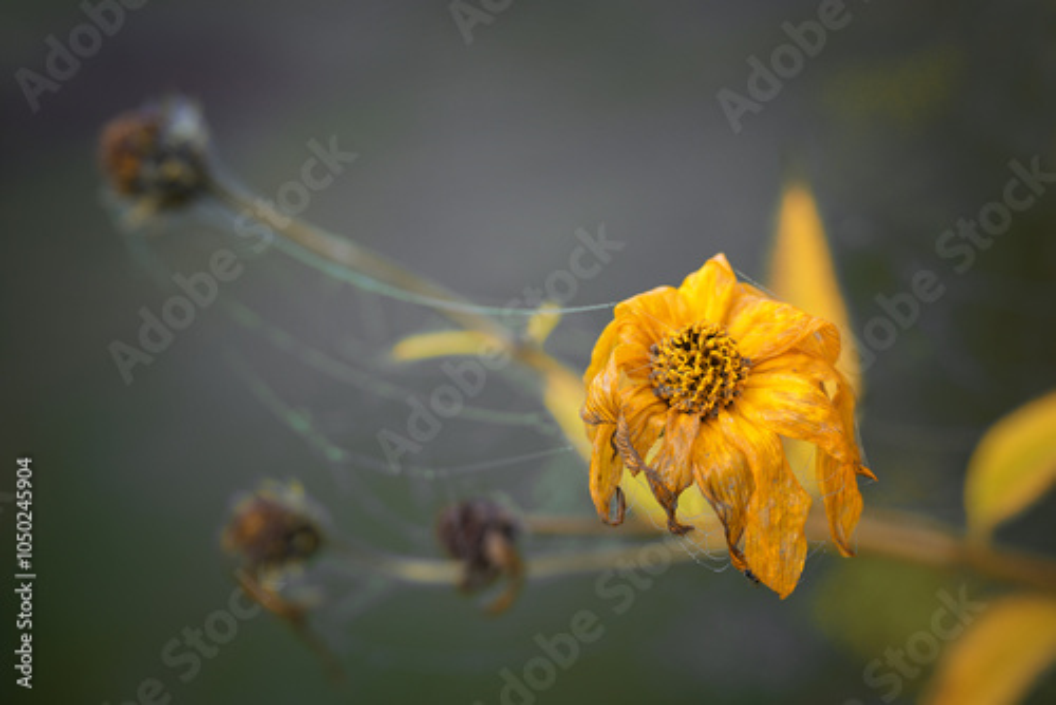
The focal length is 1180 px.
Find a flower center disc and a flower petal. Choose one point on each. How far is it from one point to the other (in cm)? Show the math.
Flower center disc: pixel (698, 370), depth: about 14.6 cm
Flower petal: pixel (771, 507), depth: about 14.3 cm
Offset in the image plane: about 1.9 cm
Depth offset = 14.6 - 14.3 = 0.3 cm
Distance = sqrt(offset in the image plane^2 + depth offset^2) = sqrt(1.9^2 + 0.3^2) = 1.9 cm
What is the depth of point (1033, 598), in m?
0.200
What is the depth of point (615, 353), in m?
0.147
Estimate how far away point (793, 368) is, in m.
0.148
